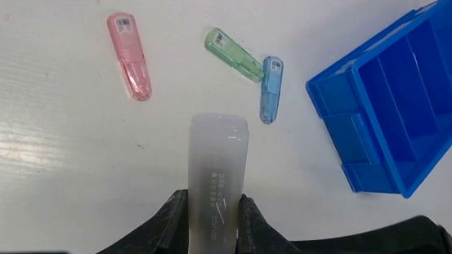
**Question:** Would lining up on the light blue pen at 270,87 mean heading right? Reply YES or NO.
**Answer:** YES.

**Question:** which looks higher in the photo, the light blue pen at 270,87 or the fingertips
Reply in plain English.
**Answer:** The light blue pen at 270,87 is higher in the photo.

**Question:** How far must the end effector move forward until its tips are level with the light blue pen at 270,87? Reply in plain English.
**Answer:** For the fingertips to be even with the light blue pen at 270,87, the arm must advance 25.2 centimetres.

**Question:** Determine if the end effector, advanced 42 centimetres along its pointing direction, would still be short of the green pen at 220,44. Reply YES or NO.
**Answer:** NO.

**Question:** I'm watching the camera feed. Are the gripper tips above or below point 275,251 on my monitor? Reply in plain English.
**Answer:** In the frame, the gripper tips are above point 275,251.

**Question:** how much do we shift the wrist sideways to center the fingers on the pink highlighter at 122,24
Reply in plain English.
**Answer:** Taken left-right from the claw, the pink highlighter is located 9.9 centimetres left.

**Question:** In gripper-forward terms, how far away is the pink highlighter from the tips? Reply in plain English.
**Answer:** Ignoring sideways offset, the pink highlighter is ahead of the fingertips along the approach axis by 22.0 centimetres.

